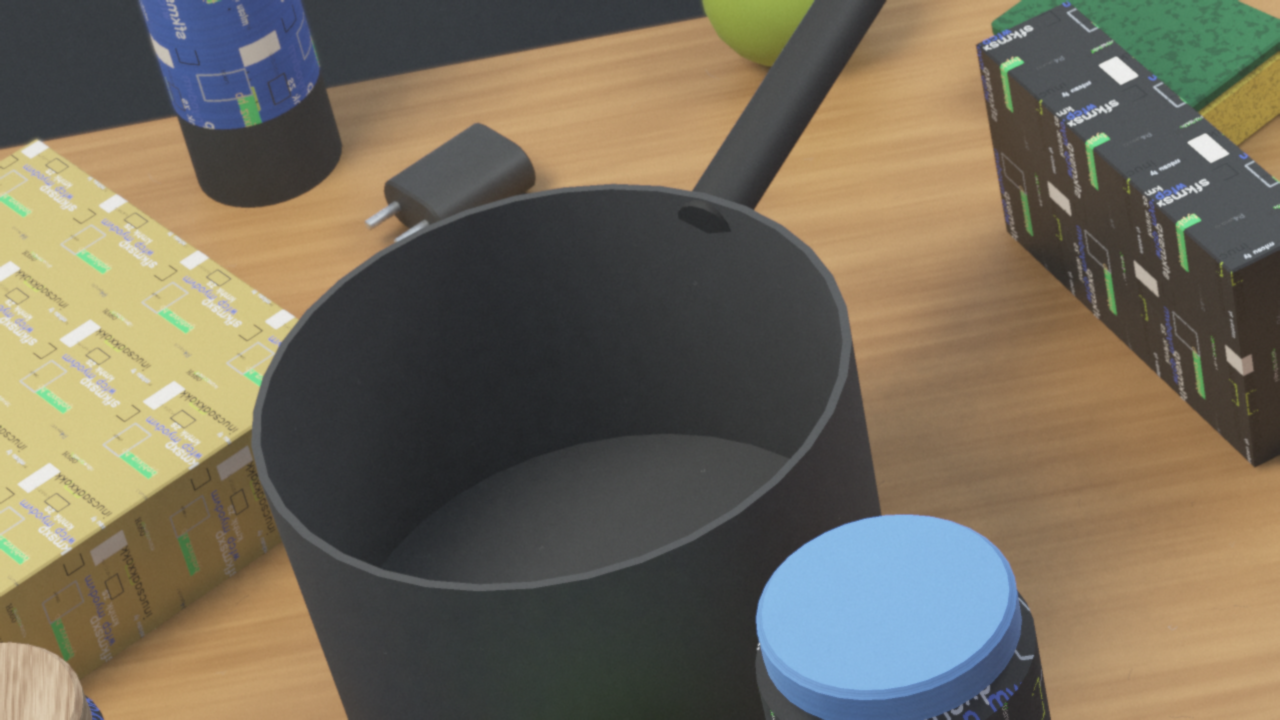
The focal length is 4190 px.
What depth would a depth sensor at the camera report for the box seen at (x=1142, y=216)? The box seen at (x=1142, y=216) sits about 4.7 feet away.
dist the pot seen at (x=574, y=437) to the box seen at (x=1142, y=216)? I get 0.7 feet.
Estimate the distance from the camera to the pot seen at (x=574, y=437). 5.0 feet.
